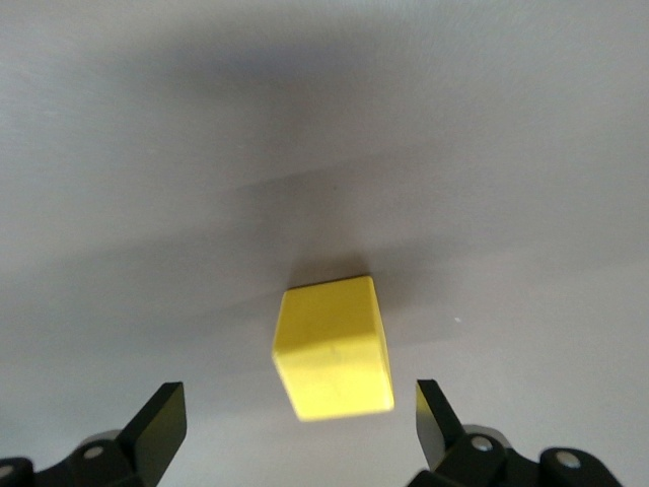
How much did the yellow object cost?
Can't tell from the photo
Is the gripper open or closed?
Open
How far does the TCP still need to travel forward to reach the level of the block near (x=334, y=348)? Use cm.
about 1.4 cm
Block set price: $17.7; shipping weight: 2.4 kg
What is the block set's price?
$17.7
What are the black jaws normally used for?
Gripping and picking up objects
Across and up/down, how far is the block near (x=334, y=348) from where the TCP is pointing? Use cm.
1.4 cm to the right, 1.2 cm up
